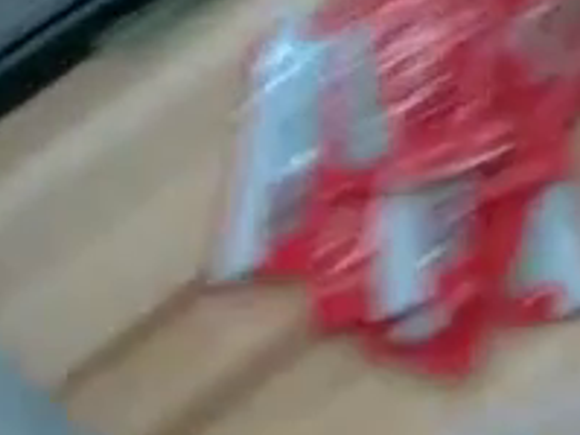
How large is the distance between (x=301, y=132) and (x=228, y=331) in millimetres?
99

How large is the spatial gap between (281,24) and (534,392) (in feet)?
0.758

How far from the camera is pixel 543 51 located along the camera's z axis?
0.430 meters

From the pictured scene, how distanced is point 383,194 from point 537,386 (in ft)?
0.352

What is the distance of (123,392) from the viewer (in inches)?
15.71

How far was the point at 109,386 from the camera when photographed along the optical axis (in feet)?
1.321

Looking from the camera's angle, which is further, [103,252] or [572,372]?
[103,252]

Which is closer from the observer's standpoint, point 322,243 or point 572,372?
point 572,372

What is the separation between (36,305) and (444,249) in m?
0.182

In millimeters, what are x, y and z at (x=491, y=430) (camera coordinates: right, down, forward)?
(76, 80, 346)

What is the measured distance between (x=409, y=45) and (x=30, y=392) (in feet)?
0.746

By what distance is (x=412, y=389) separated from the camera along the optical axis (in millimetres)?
364

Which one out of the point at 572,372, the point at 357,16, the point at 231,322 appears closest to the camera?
the point at 572,372

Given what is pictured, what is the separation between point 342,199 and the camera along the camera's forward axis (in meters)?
0.412

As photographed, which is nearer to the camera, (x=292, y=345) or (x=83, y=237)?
(x=292, y=345)

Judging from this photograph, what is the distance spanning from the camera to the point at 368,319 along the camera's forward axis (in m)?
0.379

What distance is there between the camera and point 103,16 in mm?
509

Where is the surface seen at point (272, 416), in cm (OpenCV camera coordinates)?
(-0.6, 7.9, 37.5)

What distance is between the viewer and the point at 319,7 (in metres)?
0.484

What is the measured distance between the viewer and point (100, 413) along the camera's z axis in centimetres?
39.7

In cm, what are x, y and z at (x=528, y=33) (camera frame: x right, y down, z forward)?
(11.1, -8.4, 43.7)

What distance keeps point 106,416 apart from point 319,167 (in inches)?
5.47

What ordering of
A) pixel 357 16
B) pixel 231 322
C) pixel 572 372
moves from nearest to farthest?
pixel 572 372 < pixel 231 322 < pixel 357 16
